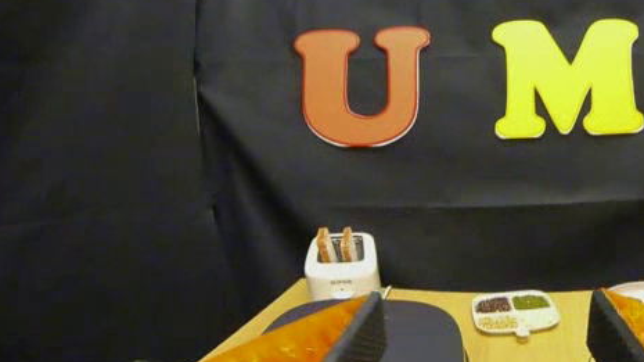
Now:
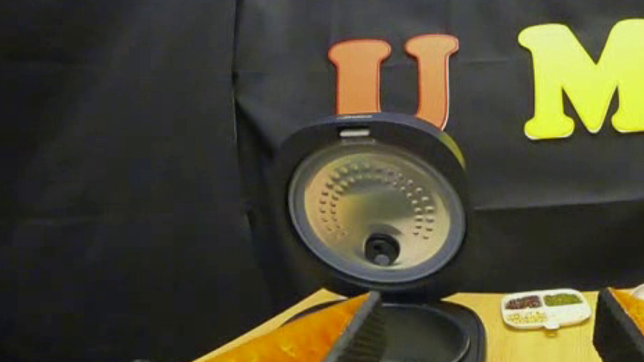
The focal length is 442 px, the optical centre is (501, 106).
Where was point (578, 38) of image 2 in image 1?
[553, 36]
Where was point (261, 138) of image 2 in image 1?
[224, 129]
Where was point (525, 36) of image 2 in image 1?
[499, 32]
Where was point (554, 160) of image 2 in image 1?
[523, 159]
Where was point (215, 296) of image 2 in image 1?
[185, 293]
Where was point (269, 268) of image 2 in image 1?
[237, 266]
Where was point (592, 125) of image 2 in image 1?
[563, 126]
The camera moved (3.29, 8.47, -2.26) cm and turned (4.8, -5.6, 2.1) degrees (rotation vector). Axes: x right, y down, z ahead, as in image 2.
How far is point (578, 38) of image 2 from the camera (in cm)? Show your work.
Match in image 1: (553, 36)
Lens distortion: too large to triangulate
Estimated depth ≈ 109.6 cm
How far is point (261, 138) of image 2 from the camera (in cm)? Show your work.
Match in image 1: (224, 129)
Lens distortion: too large to triangulate
Estimated depth ≈ 106.0 cm
